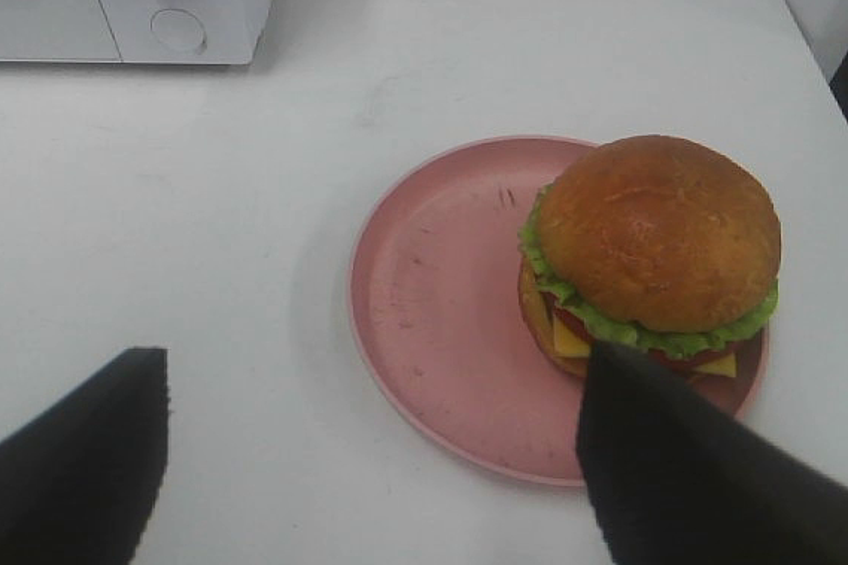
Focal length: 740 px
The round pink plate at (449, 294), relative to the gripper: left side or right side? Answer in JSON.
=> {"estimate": "right"}
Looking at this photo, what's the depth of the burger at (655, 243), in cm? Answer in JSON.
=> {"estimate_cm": 31.0}
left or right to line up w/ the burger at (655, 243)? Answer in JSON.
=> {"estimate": "right"}
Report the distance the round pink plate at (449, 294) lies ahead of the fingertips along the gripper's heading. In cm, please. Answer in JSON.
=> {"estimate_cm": 26.2}
